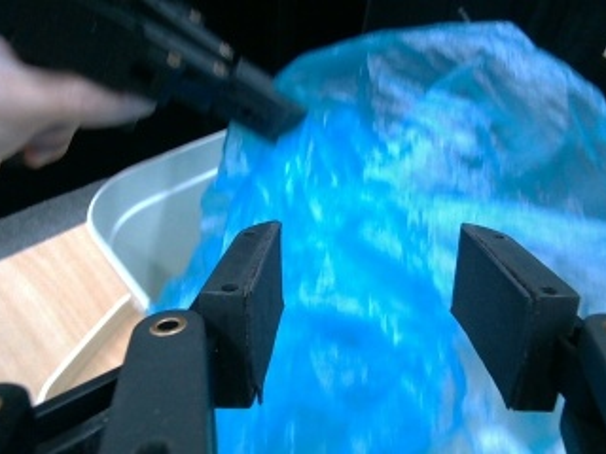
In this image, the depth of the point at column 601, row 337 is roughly 61 millimetres.
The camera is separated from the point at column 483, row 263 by 87 millimetres.
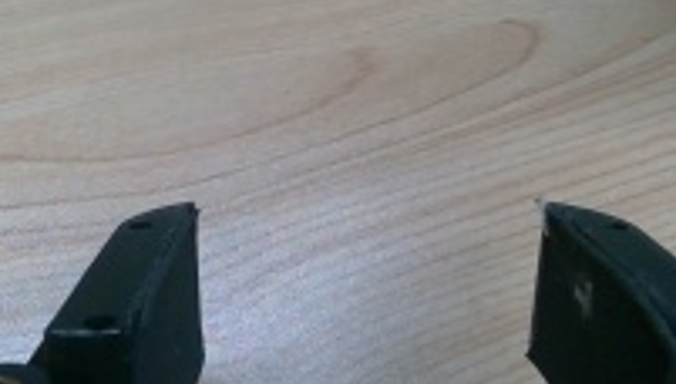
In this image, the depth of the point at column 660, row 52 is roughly 178 millimetres.
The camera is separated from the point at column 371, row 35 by 168 millimetres.
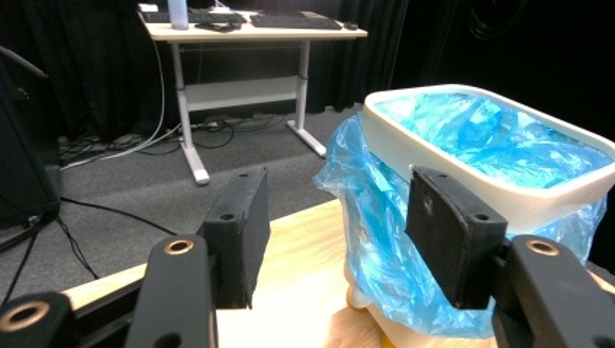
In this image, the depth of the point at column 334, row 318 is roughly 432 millimetres.
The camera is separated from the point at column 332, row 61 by 2340 millimetres.
